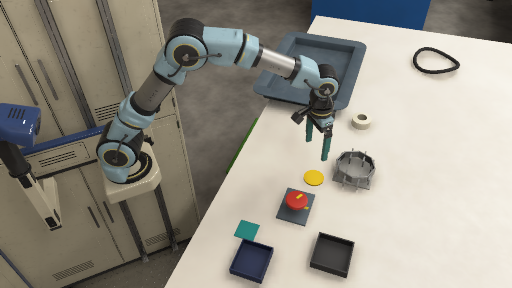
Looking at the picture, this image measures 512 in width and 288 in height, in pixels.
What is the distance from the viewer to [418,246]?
3.653ft

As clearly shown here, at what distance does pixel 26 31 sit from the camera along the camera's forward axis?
1037 mm

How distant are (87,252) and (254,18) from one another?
2.911 metres

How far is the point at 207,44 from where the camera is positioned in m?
0.920

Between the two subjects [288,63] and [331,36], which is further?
[331,36]

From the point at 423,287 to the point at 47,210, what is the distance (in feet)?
3.319

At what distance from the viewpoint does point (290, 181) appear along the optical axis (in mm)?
1294

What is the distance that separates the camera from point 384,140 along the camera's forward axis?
1.423 m

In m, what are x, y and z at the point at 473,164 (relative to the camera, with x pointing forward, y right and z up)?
(1.331, 0.724, -0.068)

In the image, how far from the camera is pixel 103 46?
1.146m

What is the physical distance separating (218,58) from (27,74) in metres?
0.567

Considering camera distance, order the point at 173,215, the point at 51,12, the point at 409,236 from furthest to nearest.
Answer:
the point at 173,215 > the point at 409,236 > the point at 51,12

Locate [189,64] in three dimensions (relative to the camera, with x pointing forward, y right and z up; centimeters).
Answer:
(93.8, -15.6, 18.7)

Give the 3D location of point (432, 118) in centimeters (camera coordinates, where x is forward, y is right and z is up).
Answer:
(150.4, 66.4, 9.6)

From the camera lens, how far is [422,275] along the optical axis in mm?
1051

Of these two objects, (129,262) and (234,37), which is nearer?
(234,37)

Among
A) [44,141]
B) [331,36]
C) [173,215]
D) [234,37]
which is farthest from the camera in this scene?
[331,36]

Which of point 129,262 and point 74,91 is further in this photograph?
point 129,262

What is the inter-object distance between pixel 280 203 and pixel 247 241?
0.579 feet

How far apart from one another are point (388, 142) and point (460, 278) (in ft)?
1.704

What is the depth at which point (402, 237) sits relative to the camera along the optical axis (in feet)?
3.724

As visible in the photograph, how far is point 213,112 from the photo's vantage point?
9.506 ft

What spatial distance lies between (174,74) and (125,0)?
31.0cm
